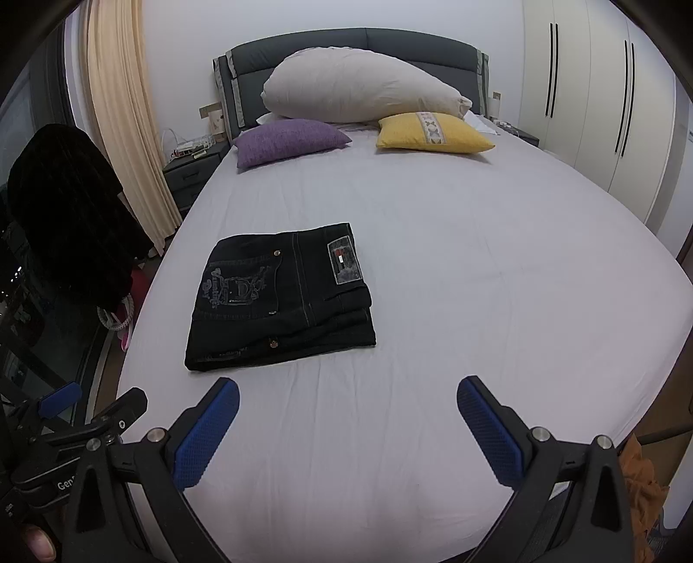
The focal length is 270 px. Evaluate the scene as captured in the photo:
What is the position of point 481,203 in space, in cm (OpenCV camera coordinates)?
(34.1, -23.8, 58.2)

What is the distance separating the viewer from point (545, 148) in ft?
5.264

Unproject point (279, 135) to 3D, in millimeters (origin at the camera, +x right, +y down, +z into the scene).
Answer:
(-240, -584, 812)

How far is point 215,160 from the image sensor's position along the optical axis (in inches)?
47.60

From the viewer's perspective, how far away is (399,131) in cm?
81.6

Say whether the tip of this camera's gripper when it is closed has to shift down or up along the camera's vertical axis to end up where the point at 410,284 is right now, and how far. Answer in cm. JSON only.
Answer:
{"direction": "up", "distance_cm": 5.8}

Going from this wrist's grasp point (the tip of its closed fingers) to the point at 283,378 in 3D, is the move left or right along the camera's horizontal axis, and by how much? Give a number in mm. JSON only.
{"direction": "left", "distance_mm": 75}

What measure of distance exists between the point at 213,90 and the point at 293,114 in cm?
83.6

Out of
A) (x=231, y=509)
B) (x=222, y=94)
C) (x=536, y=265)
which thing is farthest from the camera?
(x=222, y=94)

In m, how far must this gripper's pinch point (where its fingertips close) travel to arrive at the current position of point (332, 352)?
0.198

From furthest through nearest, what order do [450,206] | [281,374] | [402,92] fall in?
[402,92], [450,206], [281,374]

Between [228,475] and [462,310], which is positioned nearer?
[228,475]

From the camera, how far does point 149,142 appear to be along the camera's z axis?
1.124 meters

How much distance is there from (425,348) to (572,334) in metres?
0.263

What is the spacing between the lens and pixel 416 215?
53.6 cm

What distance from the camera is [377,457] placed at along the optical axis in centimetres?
23.3

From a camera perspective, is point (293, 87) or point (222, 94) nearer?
point (293, 87)

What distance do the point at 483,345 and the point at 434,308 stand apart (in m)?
0.088

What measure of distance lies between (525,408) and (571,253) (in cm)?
43.0

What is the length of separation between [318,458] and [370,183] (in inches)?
24.68

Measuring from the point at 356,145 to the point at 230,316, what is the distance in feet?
2.894

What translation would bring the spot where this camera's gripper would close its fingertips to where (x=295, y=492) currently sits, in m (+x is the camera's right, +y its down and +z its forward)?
(-0.050, 0.152, 0.077)

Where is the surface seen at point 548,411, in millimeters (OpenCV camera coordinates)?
(252, 141, 239)

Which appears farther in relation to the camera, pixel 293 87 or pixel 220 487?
pixel 293 87

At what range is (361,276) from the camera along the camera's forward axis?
1.241 ft

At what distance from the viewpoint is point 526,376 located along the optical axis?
0.909 feet

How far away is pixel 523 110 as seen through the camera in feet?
5.163
